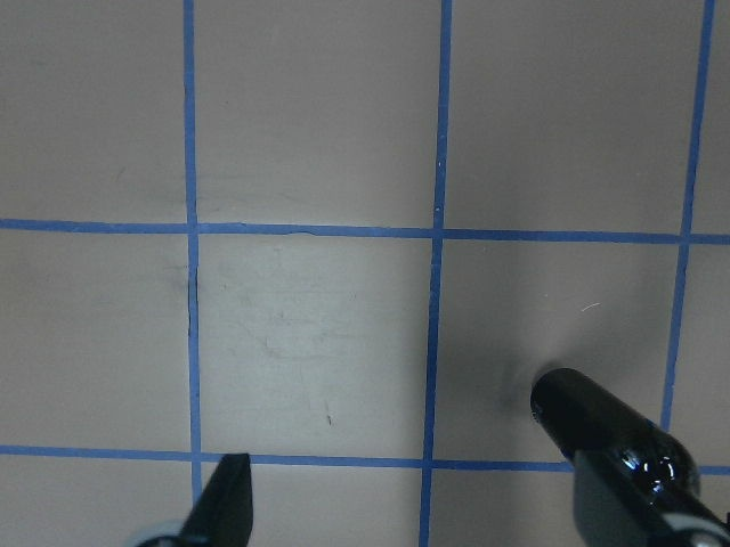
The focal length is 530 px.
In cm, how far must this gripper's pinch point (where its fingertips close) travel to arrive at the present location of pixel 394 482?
42.0

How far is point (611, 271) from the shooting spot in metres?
0.518

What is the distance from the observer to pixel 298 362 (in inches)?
21.01

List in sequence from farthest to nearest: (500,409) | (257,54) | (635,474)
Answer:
(500,409)
(257,54)
(635,474)

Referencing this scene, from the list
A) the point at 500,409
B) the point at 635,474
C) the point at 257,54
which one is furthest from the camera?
the point at 500,409

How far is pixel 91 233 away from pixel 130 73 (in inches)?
6.23

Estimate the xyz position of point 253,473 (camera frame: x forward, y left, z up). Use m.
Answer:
(0.549, 0.121, -0.210)

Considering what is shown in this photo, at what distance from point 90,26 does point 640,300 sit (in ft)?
1.935

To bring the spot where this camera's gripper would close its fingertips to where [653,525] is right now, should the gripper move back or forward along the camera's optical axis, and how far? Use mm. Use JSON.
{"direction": "back", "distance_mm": 50}

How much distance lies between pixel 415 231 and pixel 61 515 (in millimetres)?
480

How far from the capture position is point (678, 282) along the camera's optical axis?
0.518 meters

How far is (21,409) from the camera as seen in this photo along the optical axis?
544 millimetres

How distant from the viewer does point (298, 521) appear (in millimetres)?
556

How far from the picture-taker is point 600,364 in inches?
20.86

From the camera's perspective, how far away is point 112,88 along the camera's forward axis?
0.500 m

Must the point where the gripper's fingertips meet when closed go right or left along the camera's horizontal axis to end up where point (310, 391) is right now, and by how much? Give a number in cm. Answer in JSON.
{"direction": "left", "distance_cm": 7.2}

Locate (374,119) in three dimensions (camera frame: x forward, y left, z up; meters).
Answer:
(0.502, -0.004, 0.146)

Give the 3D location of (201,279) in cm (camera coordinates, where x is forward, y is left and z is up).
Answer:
(52.4, 16.7, -0.7)

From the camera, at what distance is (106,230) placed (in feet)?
1.700

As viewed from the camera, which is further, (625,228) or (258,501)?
(258,501)

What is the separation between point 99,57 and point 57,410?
356 mm

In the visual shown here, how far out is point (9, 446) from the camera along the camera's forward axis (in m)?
0.549

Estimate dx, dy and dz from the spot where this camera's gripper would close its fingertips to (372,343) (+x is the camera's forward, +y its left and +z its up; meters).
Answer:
(0.370, 0.010, -0.013)

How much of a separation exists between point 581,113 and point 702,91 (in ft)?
0.377

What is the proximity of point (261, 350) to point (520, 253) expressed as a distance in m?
0.275

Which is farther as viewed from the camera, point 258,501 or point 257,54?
point 258,501

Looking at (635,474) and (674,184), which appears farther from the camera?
(674,184)
